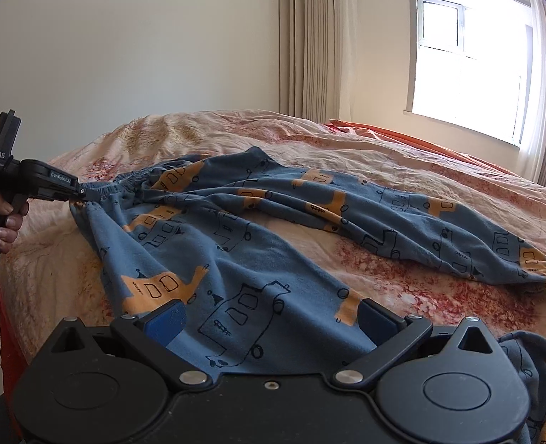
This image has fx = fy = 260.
Compared with pixel (x=372, y=324), pixel (x=301, y=195) is farther from the lens by 21.9 cm.
From the camera's viewpoint, the closer of pixel (x=80, y=96) and pixel (x=168, y=47) is pixel (x=80, y=96).
Pixel (x=376, y=229) is at a depth of 26.2 cm.
Taking depth into account, pixel (x=372, y=324) and pixel (x=376, y=229) are 16.9 cm apart.
In this photo, of pixel (x=319, y=137) and pixel (x=338, y=351), the more distant one is pixel (x=319, y=137).
The Euclidean distance from pixel (x=80, y=96) to pixel (x=301, y=195) measures 145.4 cm.
The estimated distance from pixel (x=319, y=137) to pixel (x=168, y=47) is 145.0 cm.
